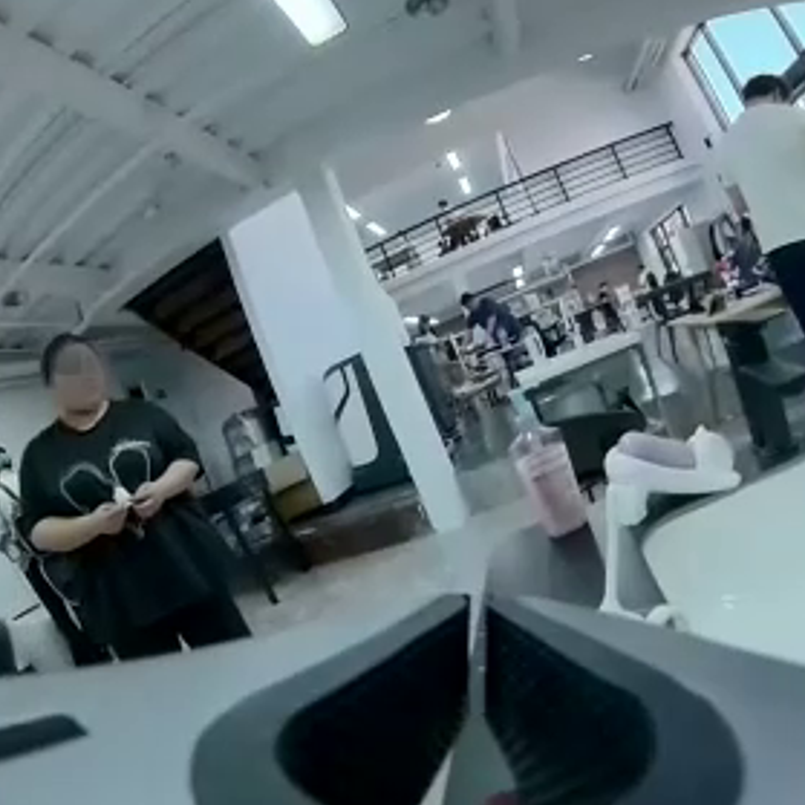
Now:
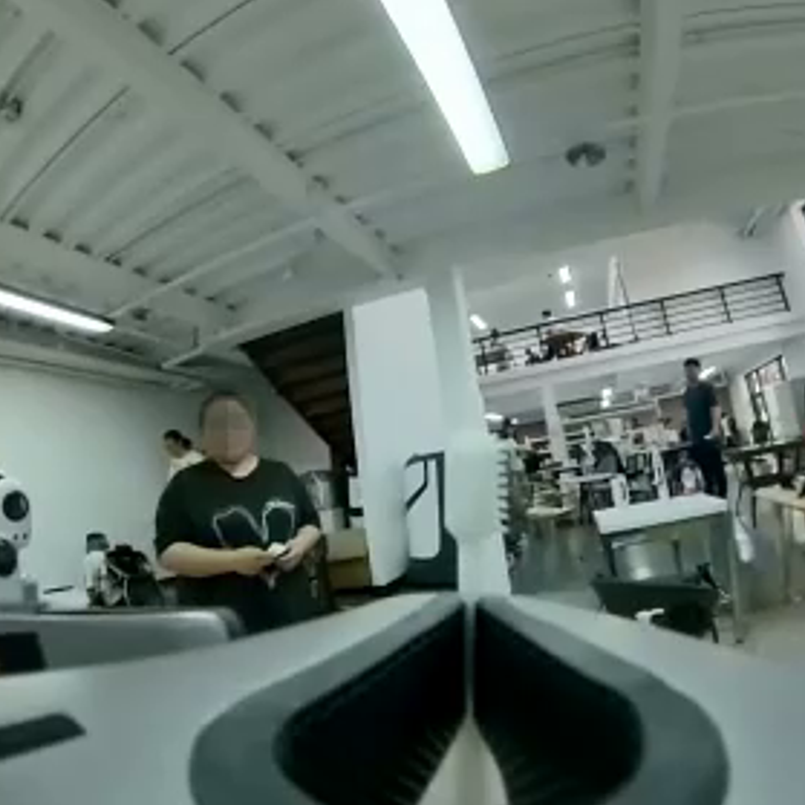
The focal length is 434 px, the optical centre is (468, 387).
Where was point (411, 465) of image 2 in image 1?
[328, 377]
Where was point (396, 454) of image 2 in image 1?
[312, 371]
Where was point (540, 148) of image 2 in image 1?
[381, 9]
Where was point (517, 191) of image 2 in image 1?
[369, 64]
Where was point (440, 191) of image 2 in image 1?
[285, 80]
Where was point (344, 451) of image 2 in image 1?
[264, 384]
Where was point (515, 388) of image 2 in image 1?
[425, 285]
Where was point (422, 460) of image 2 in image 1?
[338, 368]
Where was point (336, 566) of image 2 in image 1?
[281, 497]
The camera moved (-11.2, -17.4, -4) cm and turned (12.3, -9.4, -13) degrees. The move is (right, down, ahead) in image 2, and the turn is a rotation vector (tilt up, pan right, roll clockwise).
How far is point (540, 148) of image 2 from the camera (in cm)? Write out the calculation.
Match in image 1: (381, 9)
Lens distortion: too large to triangulate
Depth ≈ 224.1 cm
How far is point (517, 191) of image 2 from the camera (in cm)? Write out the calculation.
Match in image 1: (369, 64)
Lens distortion: too large to triangulate
Depth ≈ 263.7 cm
